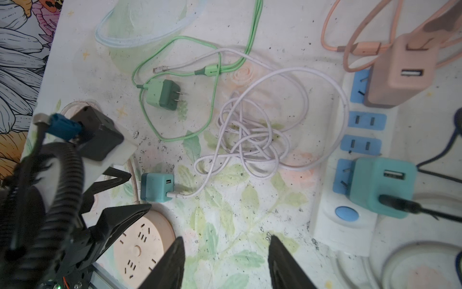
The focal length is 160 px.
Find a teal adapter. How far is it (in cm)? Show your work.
Pixel: (381, 176)
Opposite edges: (376, 212), (386, 158)
Apparent span = √((386 − 376)² + (212 − 158)²) = 55 px
Physical span ≈ 3.9 cm
Depth = focal length × physical span / apparent span = 160 × 3.9 / 55 = 11.3 cm
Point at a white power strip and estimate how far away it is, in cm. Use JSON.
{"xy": [342, 224], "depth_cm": 16.4}
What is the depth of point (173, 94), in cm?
26.4
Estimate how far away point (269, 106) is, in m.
0.226
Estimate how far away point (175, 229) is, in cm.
26.1
